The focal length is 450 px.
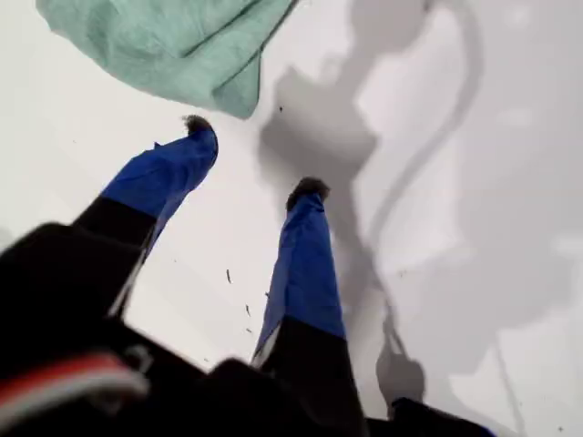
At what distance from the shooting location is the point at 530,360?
0.27 m
